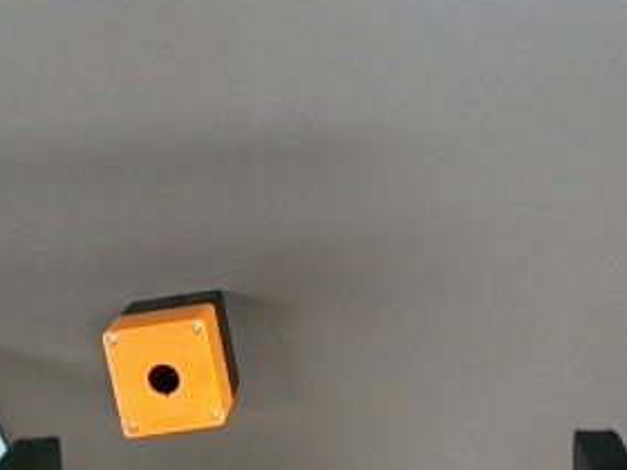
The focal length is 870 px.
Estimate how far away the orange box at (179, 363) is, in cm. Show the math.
Physical size ≈ 8.6 cm
Edge pixels: (110, 375), (234, 355)
Size in the image = √((234 - 110)² + (375 - 355)²) = 126 px
Depth = focal length · physical size / size in the image = 870 · 8.6 / 126 = 59.4 cm
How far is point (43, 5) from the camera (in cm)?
61.7
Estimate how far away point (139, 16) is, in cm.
61.8
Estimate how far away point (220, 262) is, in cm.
64.4
